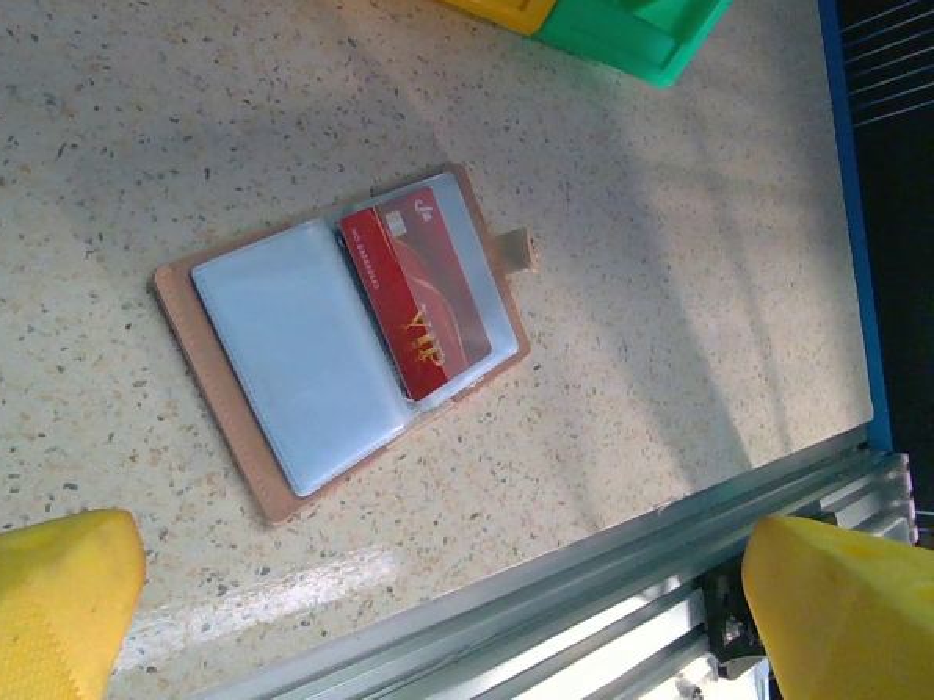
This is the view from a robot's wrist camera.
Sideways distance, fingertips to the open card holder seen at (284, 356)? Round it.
Around 0.06 metres to the left.

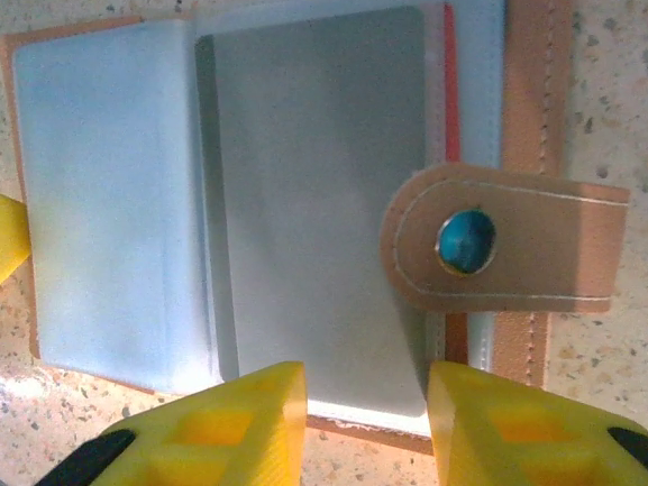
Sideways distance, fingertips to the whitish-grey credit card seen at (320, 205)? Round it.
Around 0.01 metres to the left.

